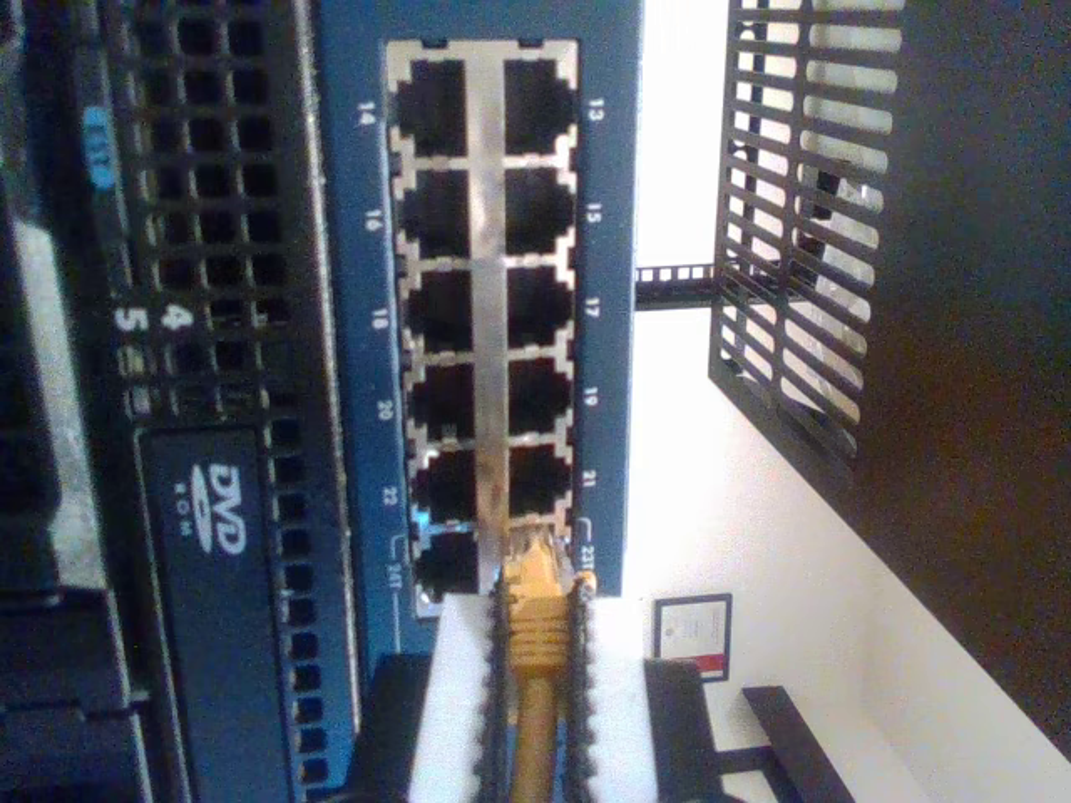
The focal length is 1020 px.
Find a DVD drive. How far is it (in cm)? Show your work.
Location: (220, 588)
Opposite edges: (164, 620), (272, 612)
Span in the image = √((272 - 164)² + (620 - 612)²) = 108 px
Real span ≈ 1.5 cm
Distance = focal length × real span / span in the image = 1020 × 1.5 / 108 = 14.2 cm
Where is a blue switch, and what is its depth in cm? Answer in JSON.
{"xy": [362, 335], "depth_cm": 14.7}
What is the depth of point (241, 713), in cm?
15.5
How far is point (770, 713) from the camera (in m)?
3.582
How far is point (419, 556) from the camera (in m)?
0.164
